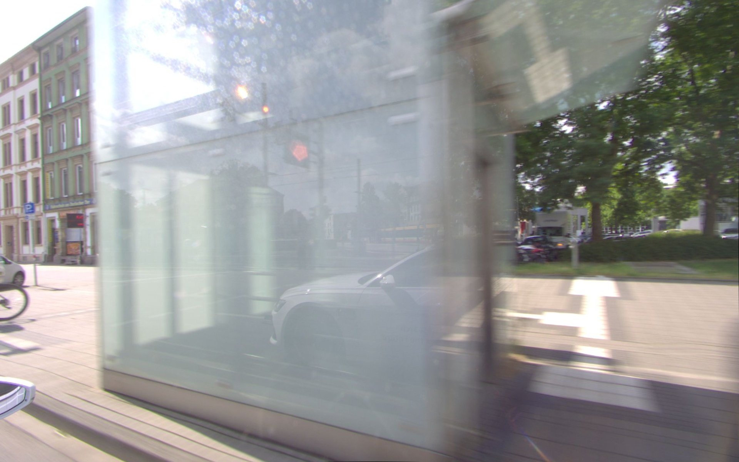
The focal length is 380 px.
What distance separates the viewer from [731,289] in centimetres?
868

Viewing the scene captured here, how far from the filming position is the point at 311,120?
2422 mm

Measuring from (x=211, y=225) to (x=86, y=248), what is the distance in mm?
32735

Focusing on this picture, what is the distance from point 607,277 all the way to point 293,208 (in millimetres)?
10991

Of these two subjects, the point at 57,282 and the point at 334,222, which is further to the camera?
the point at 57,282

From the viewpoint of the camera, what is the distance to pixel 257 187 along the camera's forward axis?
8.66 feet

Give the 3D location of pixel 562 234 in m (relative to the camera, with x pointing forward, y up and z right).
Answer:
(26.15, 0.22, 13.31)

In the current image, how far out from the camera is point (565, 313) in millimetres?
6952

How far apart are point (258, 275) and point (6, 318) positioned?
8297 millimetres

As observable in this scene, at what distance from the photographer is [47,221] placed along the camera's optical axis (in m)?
30.8

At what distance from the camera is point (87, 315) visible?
7.89 meters

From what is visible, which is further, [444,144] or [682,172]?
[682,172]

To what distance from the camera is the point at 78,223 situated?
26.2 meters

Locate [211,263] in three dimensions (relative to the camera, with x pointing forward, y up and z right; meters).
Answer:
(2.87, -0.19, -1.20)

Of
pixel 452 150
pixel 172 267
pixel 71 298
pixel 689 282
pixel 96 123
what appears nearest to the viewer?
pixel 452 150

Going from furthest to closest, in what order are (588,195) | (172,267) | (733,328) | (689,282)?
(588,195)
(689,282)
(733,328)
(172,267)

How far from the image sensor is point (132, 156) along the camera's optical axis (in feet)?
10.8

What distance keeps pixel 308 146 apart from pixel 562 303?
7232mm

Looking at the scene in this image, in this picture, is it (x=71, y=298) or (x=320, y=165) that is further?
(x=71, y=298)

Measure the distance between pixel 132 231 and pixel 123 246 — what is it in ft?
0.55

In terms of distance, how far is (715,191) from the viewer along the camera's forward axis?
22745mm

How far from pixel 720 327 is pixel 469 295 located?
14.4ft

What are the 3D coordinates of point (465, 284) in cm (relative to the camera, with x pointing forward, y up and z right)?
(1062, -125, 267)
